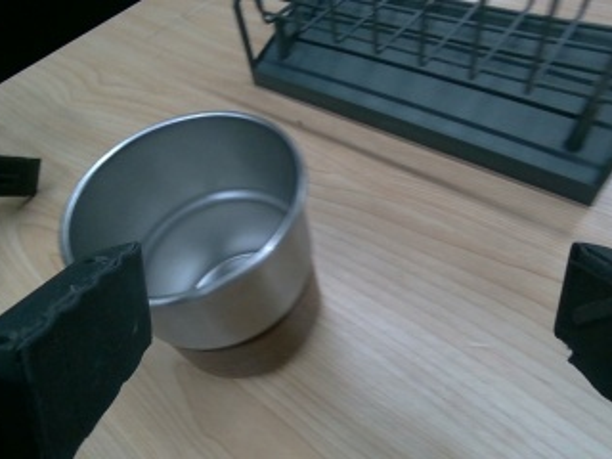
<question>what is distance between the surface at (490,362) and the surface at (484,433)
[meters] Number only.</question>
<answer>0.027</answer>
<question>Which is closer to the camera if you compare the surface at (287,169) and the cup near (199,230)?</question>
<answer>surface at (287,169)</answer>
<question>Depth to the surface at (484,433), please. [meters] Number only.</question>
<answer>0.151</answer>
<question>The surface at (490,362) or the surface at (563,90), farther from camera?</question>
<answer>surface at (563,90)</answer>
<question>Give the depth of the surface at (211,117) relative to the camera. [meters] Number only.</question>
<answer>0.156</answer>
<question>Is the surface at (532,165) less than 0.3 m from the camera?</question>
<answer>Yes.</answer>
